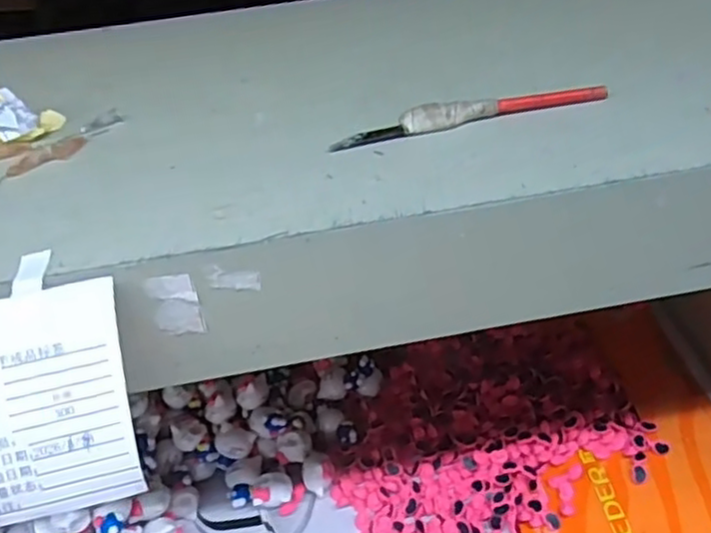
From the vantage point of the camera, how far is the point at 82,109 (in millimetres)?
340

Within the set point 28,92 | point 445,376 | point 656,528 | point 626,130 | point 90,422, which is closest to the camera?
point 90,422

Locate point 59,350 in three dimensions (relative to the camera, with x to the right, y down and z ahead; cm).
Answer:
(-9.6, 2.7, 22.6)

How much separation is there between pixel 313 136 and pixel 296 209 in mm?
59

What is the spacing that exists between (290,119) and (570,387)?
0.985 feet

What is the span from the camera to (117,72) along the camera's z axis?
1.246 ft

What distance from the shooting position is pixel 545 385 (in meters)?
0.489

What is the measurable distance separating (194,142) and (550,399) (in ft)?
1.023

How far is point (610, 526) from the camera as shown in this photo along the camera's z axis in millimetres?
409

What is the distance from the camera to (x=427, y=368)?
52.6 cm

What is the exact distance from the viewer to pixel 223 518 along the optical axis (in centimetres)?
45.8

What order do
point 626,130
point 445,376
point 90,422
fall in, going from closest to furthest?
point 90,422 < point 626,130 < point 445,376

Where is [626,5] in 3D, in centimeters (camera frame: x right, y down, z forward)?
(15.2, -14.7, 37.0)

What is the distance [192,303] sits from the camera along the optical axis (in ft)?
0.806

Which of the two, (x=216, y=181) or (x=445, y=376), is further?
(x=445, y=376)

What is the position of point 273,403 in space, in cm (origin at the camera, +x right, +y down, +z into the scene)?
(-6.0, 10.1, 49.9)

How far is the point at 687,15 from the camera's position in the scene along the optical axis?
351mm

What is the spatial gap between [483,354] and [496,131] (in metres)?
0.284

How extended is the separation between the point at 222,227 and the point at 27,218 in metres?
0.082

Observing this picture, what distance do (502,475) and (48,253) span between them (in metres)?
0.317

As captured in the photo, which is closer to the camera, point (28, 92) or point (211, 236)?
point (211, 236)

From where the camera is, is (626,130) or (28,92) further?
(28,92)

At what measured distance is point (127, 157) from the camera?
0.981 ft
